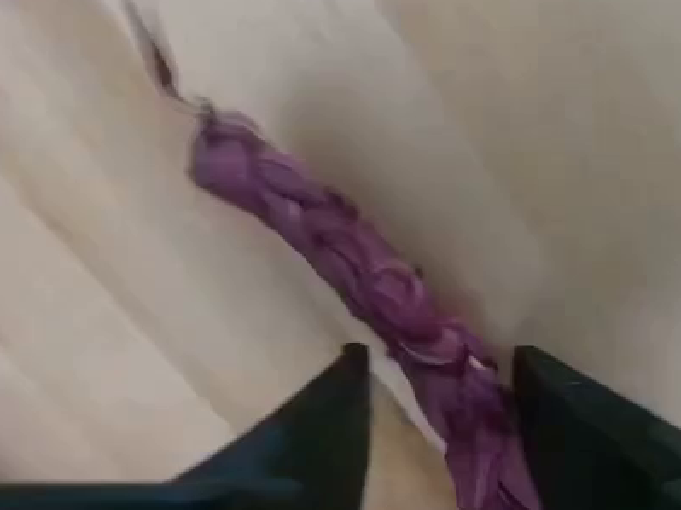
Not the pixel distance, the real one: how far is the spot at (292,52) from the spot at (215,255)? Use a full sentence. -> The real-world distance between the spot at (292,52) and the spot at (215,255) is approximately 1.8in.
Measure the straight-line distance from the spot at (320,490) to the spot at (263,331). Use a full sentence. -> The spot at (320,490) and the spot at (263,331) sit about 2.5in from each other.
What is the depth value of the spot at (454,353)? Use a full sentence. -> The spot at (454,353) lies at roughly 4.0in from the camera.
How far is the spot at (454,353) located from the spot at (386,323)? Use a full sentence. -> The spot at (454,353) and the spot at (386,323) are 0.6in apart.
